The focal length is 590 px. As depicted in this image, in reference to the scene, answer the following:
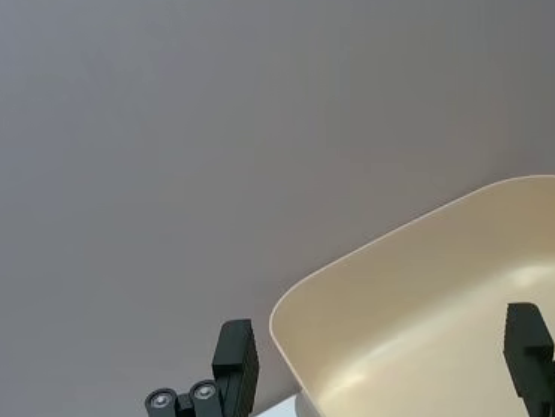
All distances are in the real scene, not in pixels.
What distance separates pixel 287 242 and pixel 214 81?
0.383ft

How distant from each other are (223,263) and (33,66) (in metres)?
0.16

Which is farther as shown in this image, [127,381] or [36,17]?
[127,381]

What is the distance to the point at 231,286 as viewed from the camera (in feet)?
1.30

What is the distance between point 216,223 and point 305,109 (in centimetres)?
9.3

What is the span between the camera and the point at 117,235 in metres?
0.36

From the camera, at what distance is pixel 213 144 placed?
0.37 metres

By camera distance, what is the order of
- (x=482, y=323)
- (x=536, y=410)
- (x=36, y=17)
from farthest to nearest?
1. (x=482, y=323)
2. (x=36, y=17)
3. (x=536, y=410)

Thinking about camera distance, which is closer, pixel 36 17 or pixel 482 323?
pixel 36 17

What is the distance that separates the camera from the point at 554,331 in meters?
0.38

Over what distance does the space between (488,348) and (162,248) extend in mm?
227

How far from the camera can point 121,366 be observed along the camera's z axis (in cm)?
38.4

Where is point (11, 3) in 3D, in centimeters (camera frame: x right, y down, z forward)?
(-13.3, -10.3, 31.5)

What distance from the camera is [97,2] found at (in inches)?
12.89

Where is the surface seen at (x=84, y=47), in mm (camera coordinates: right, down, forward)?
(-102, -87, 331)

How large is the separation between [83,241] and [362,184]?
0.18 m

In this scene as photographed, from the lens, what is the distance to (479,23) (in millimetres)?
411

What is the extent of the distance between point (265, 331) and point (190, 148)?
138 mm

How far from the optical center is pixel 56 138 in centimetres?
33.8

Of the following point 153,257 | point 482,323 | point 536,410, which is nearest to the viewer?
point 536,410

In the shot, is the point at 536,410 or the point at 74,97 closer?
the point at 536,410

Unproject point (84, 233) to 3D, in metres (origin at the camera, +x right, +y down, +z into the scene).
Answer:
(-0.110, 0.015, 0.355)

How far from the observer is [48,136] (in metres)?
0.34
